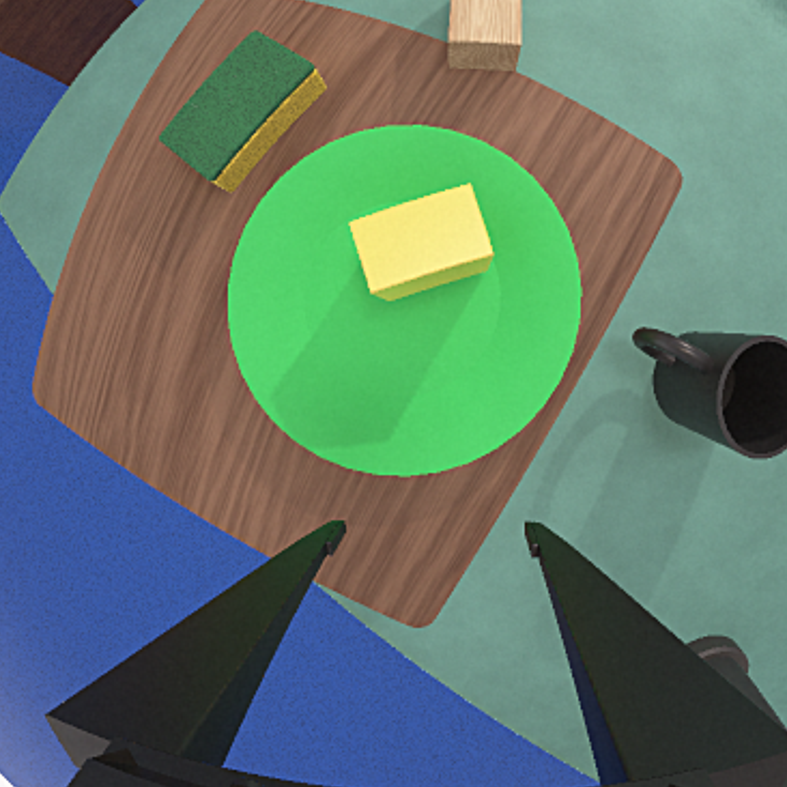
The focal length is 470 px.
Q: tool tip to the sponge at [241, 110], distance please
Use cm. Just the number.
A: 26.9
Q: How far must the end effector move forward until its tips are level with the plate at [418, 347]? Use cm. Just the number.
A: 13.6
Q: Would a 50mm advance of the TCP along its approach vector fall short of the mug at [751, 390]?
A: Yes.
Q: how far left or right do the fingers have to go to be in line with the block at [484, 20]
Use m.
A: right 0.023
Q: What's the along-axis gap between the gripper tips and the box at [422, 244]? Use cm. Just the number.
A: 7.2
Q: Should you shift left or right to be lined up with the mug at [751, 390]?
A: right
